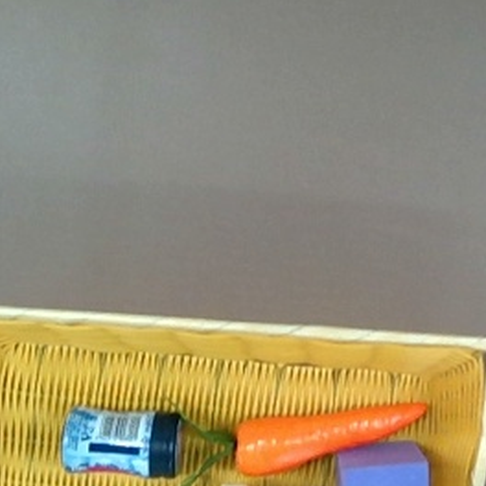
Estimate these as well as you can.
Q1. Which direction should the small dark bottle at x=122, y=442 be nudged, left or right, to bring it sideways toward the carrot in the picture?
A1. Right.

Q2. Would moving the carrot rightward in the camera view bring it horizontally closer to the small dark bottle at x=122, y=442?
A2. No.

